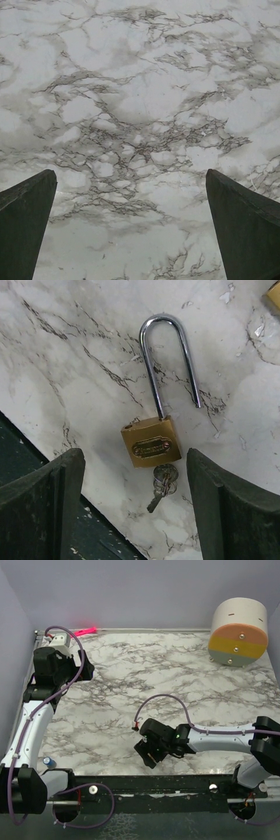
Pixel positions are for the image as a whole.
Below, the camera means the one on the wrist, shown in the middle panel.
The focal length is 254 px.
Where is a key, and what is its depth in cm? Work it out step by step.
Location: (161, 483)
Opposite edges: (153, 486), (176, 491)
Apparent span = sqrt((176 - 153)^2 + (491 - 486)^2) = 24 px
Actual span ≈ 1.5 cm
Depth = focal length * actual span / apparent span = 254 * 1.5 / 24 = 15.9 cm
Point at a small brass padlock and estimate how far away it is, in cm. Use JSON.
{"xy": [151, 447], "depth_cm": 14.4}
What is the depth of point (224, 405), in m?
0.141
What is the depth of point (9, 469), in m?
0.187
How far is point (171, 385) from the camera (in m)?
0.142
